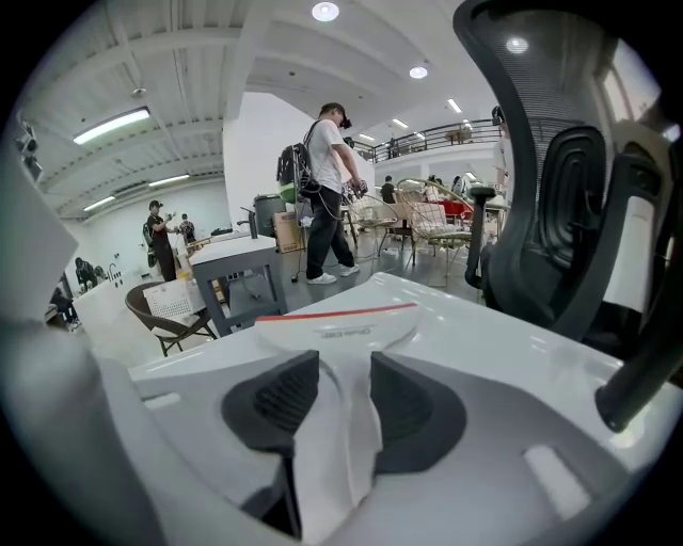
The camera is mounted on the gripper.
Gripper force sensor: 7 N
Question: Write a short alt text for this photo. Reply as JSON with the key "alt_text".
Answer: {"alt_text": "Fisheye view past a gripper's jaws into a bright indoor space with people, tables and chairs."}

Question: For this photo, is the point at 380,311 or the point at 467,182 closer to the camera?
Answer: The point at 380,311

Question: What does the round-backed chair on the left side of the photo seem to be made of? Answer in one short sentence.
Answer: It seems to be made of woven wicker or a similar material.

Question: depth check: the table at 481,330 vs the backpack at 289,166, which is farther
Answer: The backpack

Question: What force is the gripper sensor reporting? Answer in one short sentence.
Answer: The gripper force sensor is reporting 7 N.

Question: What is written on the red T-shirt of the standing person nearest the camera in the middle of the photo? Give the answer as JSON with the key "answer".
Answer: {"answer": "That person's T-shirt is white, not red, and no writing can be made out on it."}

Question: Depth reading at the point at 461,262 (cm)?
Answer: 169.6 centimetres

